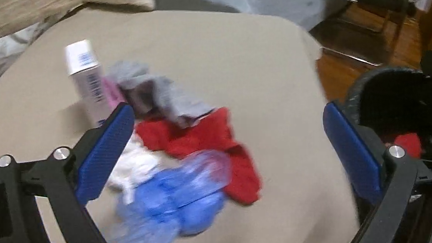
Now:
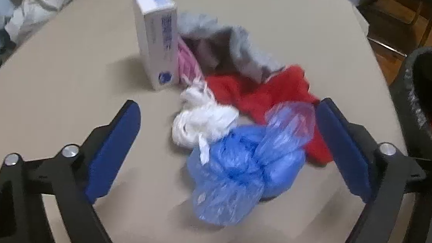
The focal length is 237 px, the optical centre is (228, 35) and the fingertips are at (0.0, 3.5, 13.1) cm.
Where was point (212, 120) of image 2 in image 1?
[135, 166]
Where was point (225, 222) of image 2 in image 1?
out of view
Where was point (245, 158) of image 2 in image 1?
[164, 200]
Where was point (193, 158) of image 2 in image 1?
[120, 198]
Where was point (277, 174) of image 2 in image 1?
[193, 215]
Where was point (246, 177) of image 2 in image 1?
[165, 217]
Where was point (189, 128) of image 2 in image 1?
[117, 172]
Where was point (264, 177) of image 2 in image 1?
[181, 217]
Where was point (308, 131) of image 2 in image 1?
[224, 176]
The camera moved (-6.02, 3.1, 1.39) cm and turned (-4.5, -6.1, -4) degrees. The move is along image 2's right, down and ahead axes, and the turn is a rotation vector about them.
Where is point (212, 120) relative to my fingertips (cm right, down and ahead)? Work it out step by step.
Same point in image 1: (135, 166)
Lens distortion: too large to triangulate
Estimated depth: about 18.2 cm
Right of the camera: about -1.3 cm
Down from the camera: about 6.9 cm
From the fingertips = (right, down, depth) - fingertips = (-1.3, 6.9, 18.2) - (0.0, 3.5, 13.1) = (-1.3, 3.4, 5.1) cm
Between the fingers? no
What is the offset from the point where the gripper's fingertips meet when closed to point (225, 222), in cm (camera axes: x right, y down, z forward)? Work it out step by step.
Same point in image 1: out of view, so can't triangulate
Estimated depth: about 12.1 cm
Right of the camera: about -0.2 cm
Down from the camera: about 12.5 cm
From the fingertips = (right, down, depth) - fingertips = (-0.2, 12.5, 12.1) - (0.0, 3.5, 13.1) = (-0.2, 9.0, -1.0) cm
Between the fingers? no
